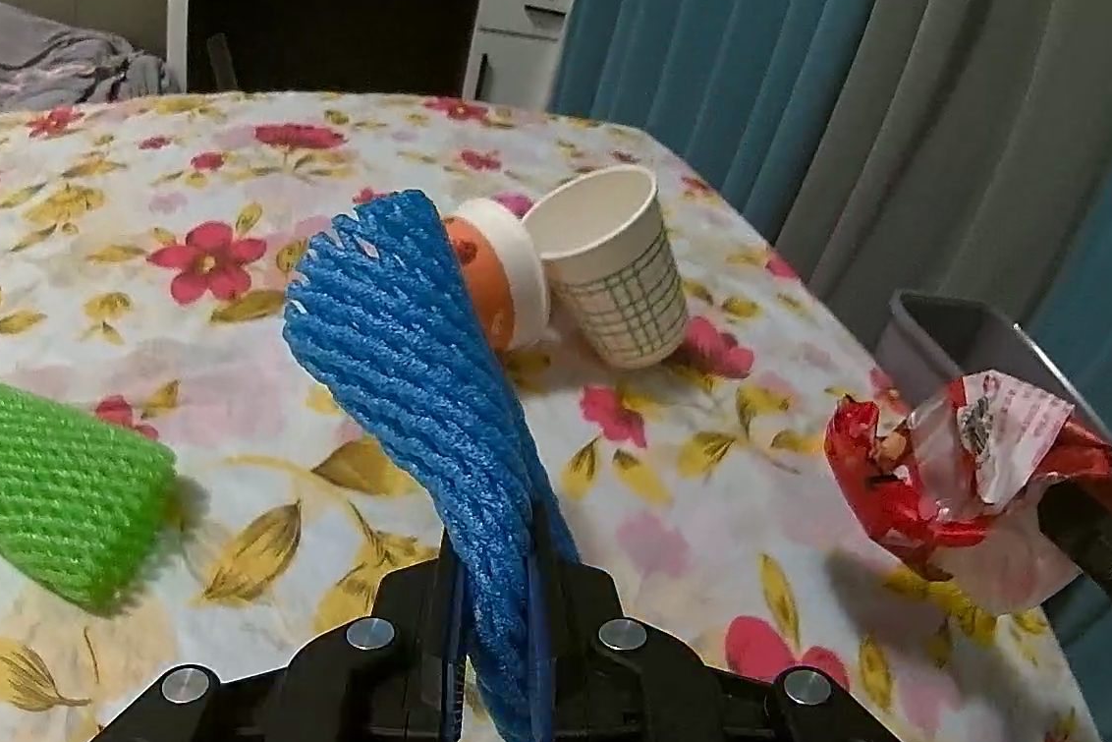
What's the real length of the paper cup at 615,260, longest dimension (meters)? 0.095 metres
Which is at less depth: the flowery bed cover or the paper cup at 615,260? the paper cup
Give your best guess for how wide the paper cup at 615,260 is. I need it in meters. 0.054 metres
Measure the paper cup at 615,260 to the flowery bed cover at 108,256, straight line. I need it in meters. 0.278 metres
